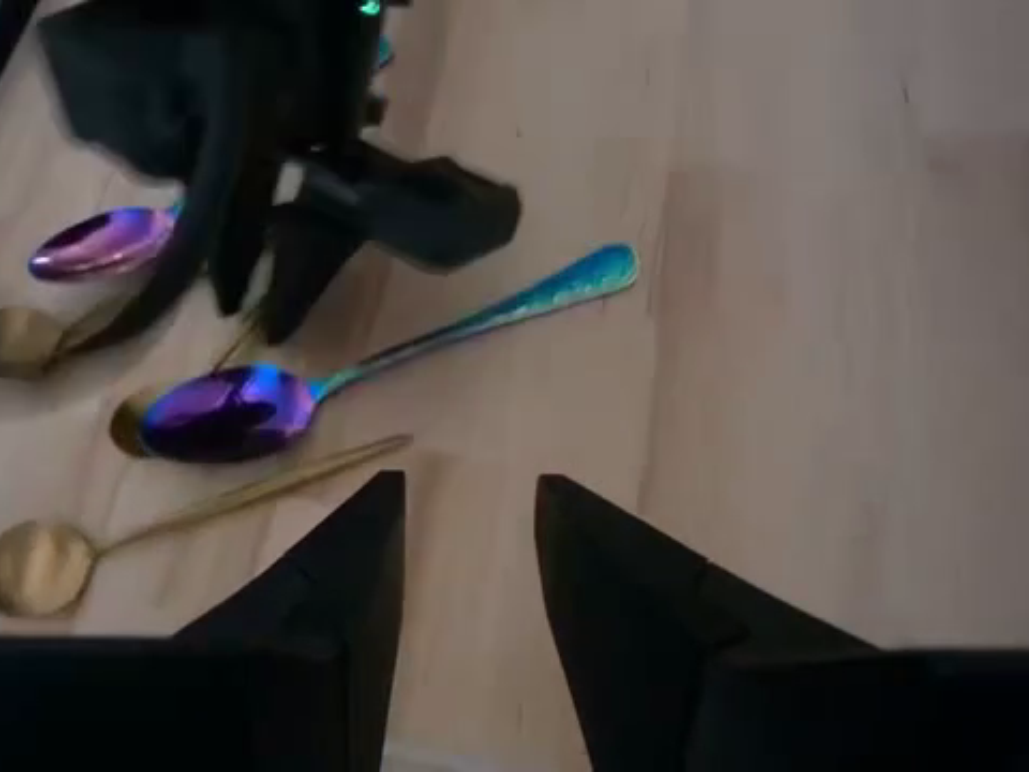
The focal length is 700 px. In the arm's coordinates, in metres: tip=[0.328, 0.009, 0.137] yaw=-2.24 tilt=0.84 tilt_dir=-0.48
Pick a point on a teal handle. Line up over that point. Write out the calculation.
Teal handle: at (601, 275)
Where the gripper would land: (539, 636)
Gap right in the image ≈ 0.037 m
Gap up in the image ≈ 0.136 m
Image right, in the arm's axes = (cos(yaw), sin(yaw)) = (cos(-2.24), sin(-2.24)) = (-0.620, -0.784)
Image up, in the arm's axes = (-sin(yaw), cos(yaw)) = (0.784, -0.620)
Move = gap right · image right + gap up · image up = 0.037 · (-0.620, -0.784) + 0.136 · (0.784, -0.620) = (0.084, -0.113) m
Goal = tip + move = (0.328, 0.009) + (0.084, -0.113) = (0.412, -0.104) m
Distance to move = √(0.084² + (-0.113)²) = 0.141 m
Lined up before the move (within 0.02 m)? 0.141 ≥ 0.02, so no
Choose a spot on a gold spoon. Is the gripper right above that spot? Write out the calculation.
Gold spoon: at (39, 558)
Where the gripper would land: (539, 636)
Gap right in the image ≈ -0.194 m
Gap up in the image ≈ 0.034 m
Image right, in the arm's axes = (cos(yaw), sin(yaw)) = (cos(-2.24), sin(-2.24)) = (-0.620, -0.784)
Image up, in the arm's axes = (-sin(yaw), cos(yaw)) = (0.784, -0.620)
Move = gap right · image right + gap up · image up = -0.194 · (-0.620, -0.784) + 0.034 · (0.784, -0.620) = (0.147, 0.131) m
Goal = tip + move = (0.328, 0.009) + (0.147, 0.131) = (0.475, 0.140) m
Distance to move = √(0.147² + 0.131²) = 0.197 m
Lined up (within 0.02 m)? 0.197 ≥ 0.02, so no
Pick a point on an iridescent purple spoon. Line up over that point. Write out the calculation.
Iridescent purple spoon: at (234, 414)
Where the gripper would land: (539, 636)
Gap right in the image ≈ -0.106 m
Gap up in the image ≈ 0.079 m
Image right, in the arm's axes = (cos(yaw), sin(yaw)) = (cos(-2.24), sin(-2.24)) = (-0.620, -0.784)
Image up, in the arm's axes = (-sin(yaw), cos(yaw)) = (0.784, -0.620)
Move = gap right · image right + gap up · image up = -0.106 · (-0.620, -0.784) + 0.079 · (0.784, -0.620) = (0.128, 0.034) m
Goal = tip + move = (0.328, 0.009) + (0.128, 0.034) = (0.456, 0.043) m
Distance to move = √(0.128² + 0.034²) = 0.132 m
Lined up before the move (within 0.02 m)? 0.132 ≥ 0.02, so no
